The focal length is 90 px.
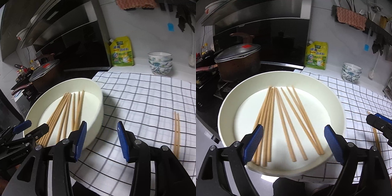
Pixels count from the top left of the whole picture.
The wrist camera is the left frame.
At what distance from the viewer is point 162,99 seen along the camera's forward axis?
0.254m

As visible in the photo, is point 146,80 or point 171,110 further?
point 146,80

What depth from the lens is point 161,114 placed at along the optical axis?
218mm

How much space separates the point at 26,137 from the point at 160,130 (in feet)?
0.933

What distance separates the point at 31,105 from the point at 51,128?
368 mm

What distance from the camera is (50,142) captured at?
0.221m

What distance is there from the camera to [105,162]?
0.560ft

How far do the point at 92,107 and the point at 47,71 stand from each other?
25.4 cm

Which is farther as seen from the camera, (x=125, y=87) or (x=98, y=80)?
(x=98, y=80)

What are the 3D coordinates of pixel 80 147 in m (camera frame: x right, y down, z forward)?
(-0.017, 0.047, 0.078)

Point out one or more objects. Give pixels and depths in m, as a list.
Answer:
- loose chopsticks (65,116): 0.288 m
- cloth (146,93): 0.294 m
- dish (96,114): 0.184 m

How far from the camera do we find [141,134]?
0.654 ft

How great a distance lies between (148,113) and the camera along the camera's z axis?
0.772 ft

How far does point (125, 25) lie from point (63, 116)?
51.6cm

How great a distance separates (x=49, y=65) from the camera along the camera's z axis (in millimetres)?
358

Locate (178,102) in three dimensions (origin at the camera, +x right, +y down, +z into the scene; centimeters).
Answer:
(26.5, 1.1, 22.1)

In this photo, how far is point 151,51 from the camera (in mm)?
388
